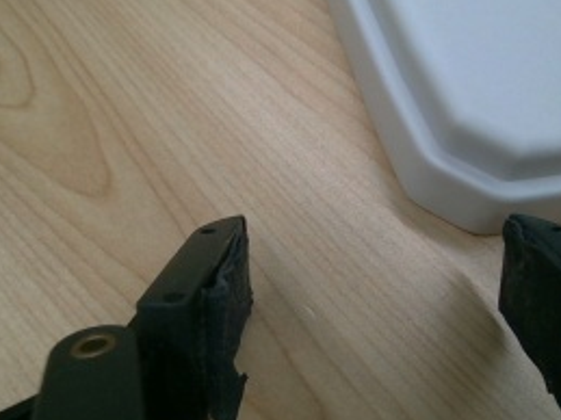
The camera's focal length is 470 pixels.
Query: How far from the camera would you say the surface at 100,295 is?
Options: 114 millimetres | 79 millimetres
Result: 114 millimetres
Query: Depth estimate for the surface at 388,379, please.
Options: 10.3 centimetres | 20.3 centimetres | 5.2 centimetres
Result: 10.3 centimetres
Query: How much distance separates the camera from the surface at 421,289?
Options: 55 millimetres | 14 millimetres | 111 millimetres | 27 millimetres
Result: 111 millimetres
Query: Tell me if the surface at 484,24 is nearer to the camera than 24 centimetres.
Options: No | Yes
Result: Yes
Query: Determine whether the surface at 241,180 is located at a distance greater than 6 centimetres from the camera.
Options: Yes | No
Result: Yes
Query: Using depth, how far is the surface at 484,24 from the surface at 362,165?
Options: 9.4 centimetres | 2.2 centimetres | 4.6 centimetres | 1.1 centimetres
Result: 4.6 centimetres
